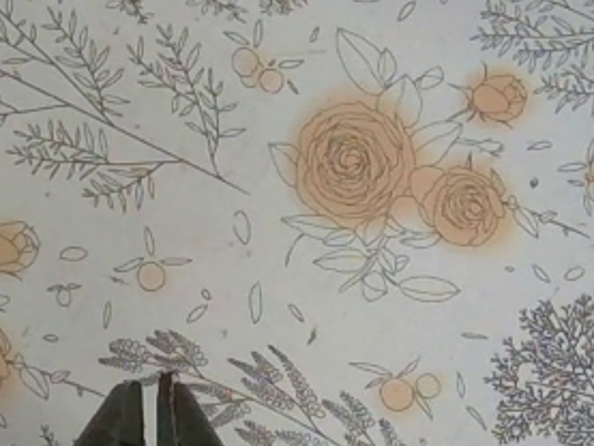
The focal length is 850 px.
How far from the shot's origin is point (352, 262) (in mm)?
283

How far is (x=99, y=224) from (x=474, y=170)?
127mm

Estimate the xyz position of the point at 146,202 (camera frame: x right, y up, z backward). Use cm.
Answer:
(-4.8, 0.7, -26.8)

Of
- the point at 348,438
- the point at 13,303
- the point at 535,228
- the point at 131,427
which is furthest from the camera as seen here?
the point at 535,228

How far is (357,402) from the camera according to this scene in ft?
0.910

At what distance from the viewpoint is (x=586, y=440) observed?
297 millimetres

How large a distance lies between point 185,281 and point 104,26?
8.7 cm

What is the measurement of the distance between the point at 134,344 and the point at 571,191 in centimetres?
15.8

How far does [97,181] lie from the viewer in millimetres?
264

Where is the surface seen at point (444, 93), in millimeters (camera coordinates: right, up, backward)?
(48, 43, -300)

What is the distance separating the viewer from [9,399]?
0.813 feet

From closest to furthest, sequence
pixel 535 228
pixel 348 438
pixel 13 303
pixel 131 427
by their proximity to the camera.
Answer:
pixel 131 427 → pixel 13 303 → pixel 348 438 → pixel 535 228

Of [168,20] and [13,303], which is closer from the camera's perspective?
[13,303]

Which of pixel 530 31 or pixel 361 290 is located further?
pixel 530 31

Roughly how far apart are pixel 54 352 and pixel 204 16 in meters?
0.120

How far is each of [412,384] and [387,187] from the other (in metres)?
0.066

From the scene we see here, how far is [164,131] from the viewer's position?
0.272 metres

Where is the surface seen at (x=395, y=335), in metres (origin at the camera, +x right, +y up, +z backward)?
(0.032, -0.037, -0.284)

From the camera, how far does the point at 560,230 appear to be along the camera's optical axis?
0.998 feet

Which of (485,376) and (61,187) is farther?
(485,376)

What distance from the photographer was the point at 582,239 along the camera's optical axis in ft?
1.004

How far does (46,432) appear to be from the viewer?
0.250 m

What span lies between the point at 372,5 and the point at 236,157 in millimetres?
70
